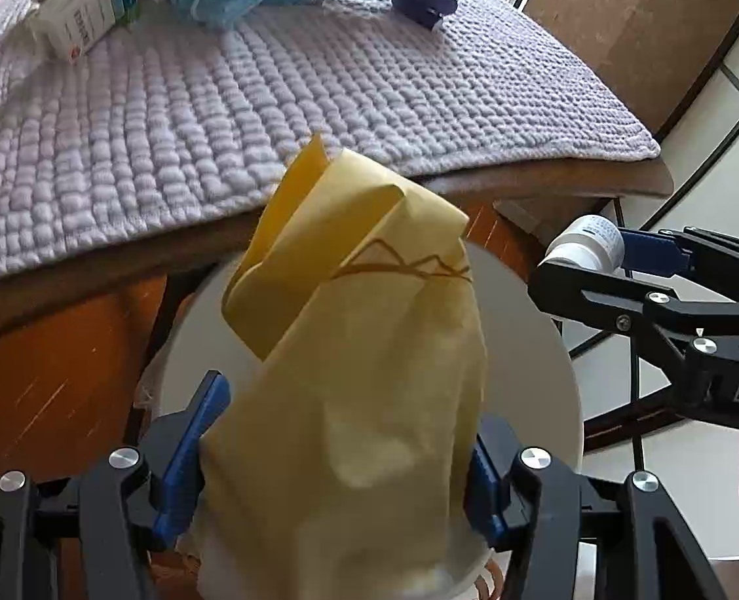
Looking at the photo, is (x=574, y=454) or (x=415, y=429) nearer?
(x=415, y=429)

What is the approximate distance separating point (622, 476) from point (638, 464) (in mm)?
47

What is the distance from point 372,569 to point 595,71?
1.220 m

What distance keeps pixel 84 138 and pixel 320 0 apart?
0.205 meters

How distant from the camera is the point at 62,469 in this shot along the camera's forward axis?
2.198 feet

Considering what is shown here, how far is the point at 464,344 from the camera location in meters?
0.084

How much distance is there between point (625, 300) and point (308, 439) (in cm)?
10.9

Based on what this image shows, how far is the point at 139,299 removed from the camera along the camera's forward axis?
91.7 cm

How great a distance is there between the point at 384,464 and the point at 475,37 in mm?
338

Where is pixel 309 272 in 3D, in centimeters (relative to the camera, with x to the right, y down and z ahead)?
(-1.3, -0.6, 8.7)

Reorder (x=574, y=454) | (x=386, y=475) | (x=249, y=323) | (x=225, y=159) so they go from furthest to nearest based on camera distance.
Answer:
(x=574, y=454) → (x=225, y=159) → (x=249, y=323) → (x=386, y=475)

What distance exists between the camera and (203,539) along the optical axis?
0.080 m

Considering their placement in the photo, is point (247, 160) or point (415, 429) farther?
point (247, 160)

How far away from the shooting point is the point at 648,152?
0.921 feet

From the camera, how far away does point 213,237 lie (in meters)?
0.141

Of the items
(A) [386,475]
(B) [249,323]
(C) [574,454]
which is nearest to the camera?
(A) [386,475]

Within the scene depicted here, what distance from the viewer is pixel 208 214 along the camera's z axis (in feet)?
0.453

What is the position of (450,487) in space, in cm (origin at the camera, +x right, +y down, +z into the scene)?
(1.9, 4.3, 8.5)

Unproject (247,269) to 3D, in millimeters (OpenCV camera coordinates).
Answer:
(-29, -7, 94)

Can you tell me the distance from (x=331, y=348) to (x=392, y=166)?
122 mm

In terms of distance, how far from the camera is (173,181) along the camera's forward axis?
140 mm

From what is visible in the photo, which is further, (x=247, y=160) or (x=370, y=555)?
(x=247, y=160)

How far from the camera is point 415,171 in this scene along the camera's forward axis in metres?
0.179
